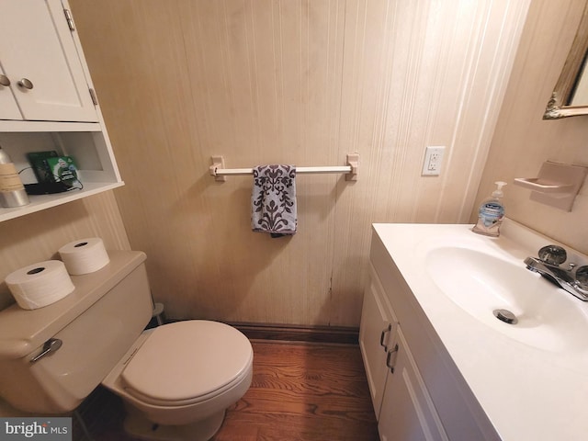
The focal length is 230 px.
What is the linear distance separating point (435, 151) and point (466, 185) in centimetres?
23

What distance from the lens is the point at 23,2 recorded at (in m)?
0.65

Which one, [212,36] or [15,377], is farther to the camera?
[212,36]

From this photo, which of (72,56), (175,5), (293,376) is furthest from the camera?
(293,376)

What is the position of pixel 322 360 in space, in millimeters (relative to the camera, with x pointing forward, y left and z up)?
(1319, -166, -803)

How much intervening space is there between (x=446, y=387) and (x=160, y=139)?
1.33m

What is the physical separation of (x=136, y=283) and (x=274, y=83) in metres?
1.04

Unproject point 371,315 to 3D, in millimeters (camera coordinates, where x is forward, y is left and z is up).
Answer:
(1016, -342, -419)

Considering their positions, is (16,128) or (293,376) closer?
(16,128)

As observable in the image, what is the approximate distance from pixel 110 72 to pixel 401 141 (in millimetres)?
1300

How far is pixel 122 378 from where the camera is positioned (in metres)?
0.84

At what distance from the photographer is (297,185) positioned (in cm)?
110

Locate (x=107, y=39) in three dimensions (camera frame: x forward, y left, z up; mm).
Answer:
(960, 776, 757)

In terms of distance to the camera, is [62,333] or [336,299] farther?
[336,299]

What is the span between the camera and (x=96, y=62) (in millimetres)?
994

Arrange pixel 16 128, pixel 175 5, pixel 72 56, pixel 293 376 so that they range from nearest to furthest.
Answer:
pixel 16 128 < pixel 72 56 < pixel 175 5 < pixel 293 376

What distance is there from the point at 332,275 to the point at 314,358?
51cm

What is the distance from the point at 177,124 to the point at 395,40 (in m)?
0.97

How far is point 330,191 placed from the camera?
3.62 feet

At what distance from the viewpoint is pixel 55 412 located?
70cm

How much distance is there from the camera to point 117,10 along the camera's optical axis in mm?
922

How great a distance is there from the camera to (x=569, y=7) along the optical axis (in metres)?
0.69

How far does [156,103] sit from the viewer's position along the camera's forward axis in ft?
3.38
